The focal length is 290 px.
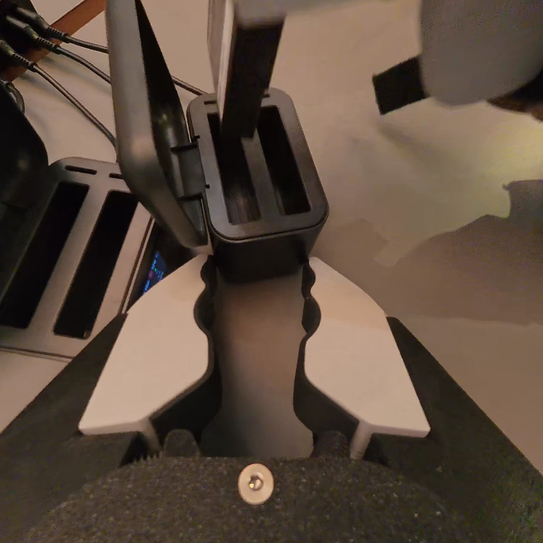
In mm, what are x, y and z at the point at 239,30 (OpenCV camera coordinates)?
(-7, -51, 63)

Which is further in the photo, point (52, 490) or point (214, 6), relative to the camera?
point (214, 6)

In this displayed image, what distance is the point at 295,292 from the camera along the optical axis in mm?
154

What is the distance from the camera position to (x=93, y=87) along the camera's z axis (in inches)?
7.70

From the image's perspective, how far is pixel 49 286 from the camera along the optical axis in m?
0.10

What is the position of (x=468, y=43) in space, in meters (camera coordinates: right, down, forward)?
(0.041, -0.047, 0.064)

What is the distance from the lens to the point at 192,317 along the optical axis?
0.09 meters

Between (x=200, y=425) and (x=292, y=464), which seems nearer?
(x=292, y=464)

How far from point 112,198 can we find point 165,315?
0.06m

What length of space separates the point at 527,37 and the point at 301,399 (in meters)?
0.09

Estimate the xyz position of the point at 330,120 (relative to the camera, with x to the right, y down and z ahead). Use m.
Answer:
(0.039, -0.100, 0.201)

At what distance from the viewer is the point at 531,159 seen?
0.20m

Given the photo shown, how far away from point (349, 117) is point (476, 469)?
0.671ft

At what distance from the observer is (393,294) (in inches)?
6.22

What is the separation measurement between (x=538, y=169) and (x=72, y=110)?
0.30 meters

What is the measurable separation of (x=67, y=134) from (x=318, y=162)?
156mm

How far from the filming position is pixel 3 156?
100mm

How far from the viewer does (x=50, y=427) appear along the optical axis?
57mm

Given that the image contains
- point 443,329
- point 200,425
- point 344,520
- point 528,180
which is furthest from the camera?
point 528,180

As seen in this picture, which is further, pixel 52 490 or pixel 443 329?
pixel 443 329

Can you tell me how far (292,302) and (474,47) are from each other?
0.11 metres

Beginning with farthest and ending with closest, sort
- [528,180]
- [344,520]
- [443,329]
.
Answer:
[528,180] → [443,329] → [344,520]

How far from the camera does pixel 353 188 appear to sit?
0.596 feet
